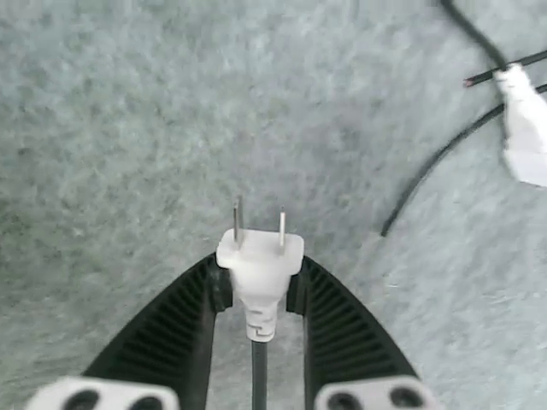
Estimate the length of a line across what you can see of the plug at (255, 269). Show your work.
Actual span: about 2.3 cm
Opposite edges: (216, 254), (288, 283)
Span in pixels = sqrt((288 - 216)^2 + (283 - 254)^2) = 78 px
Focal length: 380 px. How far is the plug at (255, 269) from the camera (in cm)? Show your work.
Distance from the camera = focal length * actual span / span in pixels = 380 * 2.3 / 78 = 11.2 cm
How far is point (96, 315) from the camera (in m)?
0.172
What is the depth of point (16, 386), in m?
0.177
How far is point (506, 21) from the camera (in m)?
0.162
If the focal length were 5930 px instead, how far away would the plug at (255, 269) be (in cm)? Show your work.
Distance from the camera = focal length * actual span / span in pixels = 5930 * 2.3 / 78 = 174.9 cm
